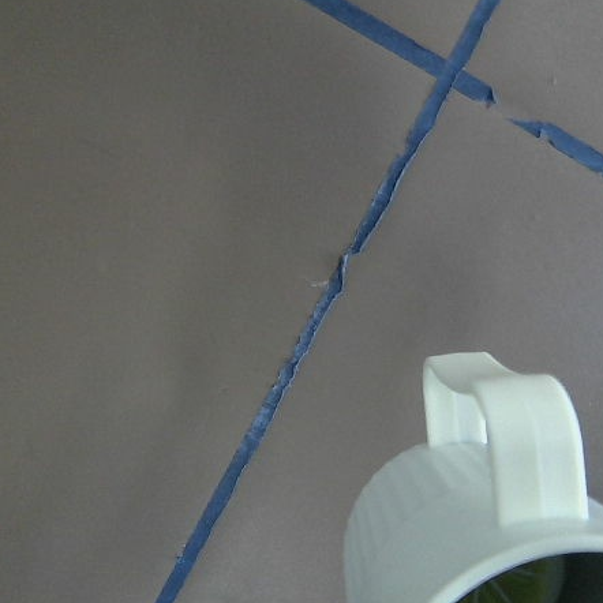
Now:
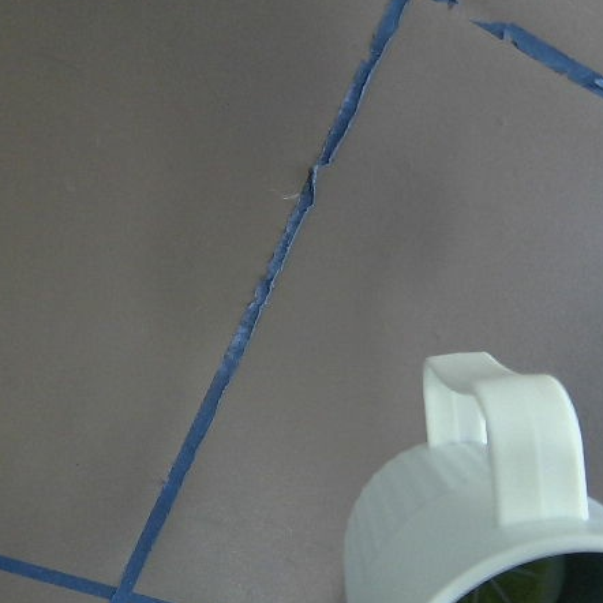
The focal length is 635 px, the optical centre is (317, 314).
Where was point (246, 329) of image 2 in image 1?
[268, 410]
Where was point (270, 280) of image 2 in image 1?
[295, 363]
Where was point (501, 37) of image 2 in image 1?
[537, 135]
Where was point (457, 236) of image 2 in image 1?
[485, 327]
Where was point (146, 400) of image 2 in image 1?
[165, 476]
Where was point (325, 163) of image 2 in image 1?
[355, 251]
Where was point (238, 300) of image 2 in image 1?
[262, 382]
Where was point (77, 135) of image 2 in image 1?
[112, 218]
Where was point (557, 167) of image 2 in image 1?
[589, 262]
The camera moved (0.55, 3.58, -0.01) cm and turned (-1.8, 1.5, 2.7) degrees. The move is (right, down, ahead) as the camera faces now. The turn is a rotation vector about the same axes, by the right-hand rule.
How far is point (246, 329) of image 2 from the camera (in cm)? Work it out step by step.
In image 1: (268, 410)
Lens distortion: small
Without the rotation = (268, 410) rotated by (1.8, -1.5, -2.7) degrees = (256, 392)
Shift in y = 392 - 329 = 63 px
Pixels from centre = 392 - 314 = 78 px
Depth = (focal length · move down - pixels from centre · move ahead) / shift = (635 · 3.58 - 78 · (-0.01)) / 63 = (2273.3 - (-0.78)) / 63 = 2274.08 / 63 = 36.1 cm
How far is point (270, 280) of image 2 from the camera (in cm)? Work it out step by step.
In image 1: (295, 363)
Lens distortion: small
Without the rotation = (295, 363) rotated by (1.8, -1.5, -2.7) degrees = (280, 344)
Shift in y = 344 - 280 = 64 px
Pixels from centre = 344 - 314 = 30 px
Depth = (focal length · move down - pixels from centre · move ahead) / shift = (635 · 3.58 - 30 · (-0.01)) / 64 = (2273.3 - (-0.3)) / 64 = 2273.6 / 64 = 35.5 cm
